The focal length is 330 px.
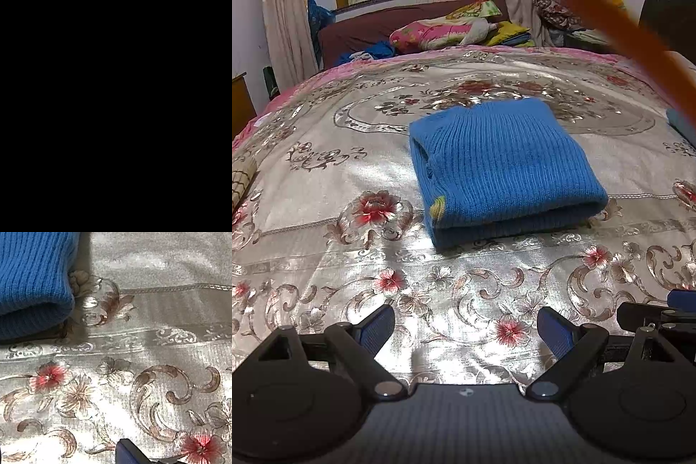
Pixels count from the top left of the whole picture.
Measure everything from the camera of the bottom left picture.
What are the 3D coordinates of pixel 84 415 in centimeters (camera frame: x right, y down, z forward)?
(-1.9, 4.0, 19.4)

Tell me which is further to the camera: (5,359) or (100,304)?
(100,304)

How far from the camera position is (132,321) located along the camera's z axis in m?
0.24

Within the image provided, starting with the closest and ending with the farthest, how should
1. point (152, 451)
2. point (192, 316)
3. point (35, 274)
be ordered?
point (152, 451), point (35, 274), point (192, 316)

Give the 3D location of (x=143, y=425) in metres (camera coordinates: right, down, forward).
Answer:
(0.016, 0.044, 0.188)

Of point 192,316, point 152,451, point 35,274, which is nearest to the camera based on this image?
point 152,451

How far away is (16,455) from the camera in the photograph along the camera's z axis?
0.589 feet

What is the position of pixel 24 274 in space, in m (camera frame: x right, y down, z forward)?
(-0.060, -0.050, 0.213)

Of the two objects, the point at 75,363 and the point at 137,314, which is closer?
the point at 75,363

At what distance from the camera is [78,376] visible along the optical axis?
0.21 m

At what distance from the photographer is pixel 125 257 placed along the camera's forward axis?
29.6 centimetres

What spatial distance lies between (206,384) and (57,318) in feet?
0.35

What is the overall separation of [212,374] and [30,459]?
12.4 centimetres

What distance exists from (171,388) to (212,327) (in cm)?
6.0

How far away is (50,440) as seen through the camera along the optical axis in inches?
7.27

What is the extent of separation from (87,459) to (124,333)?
9.5 centimetres

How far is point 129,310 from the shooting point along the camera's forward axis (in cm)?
24.9

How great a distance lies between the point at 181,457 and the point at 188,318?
4.14 inches

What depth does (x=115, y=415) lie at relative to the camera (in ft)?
0.63

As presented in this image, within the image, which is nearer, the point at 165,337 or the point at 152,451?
the point at 152,451

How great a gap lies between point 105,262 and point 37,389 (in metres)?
0.14

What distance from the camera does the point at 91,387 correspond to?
20.7 centimetres

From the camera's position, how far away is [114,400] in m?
0.20
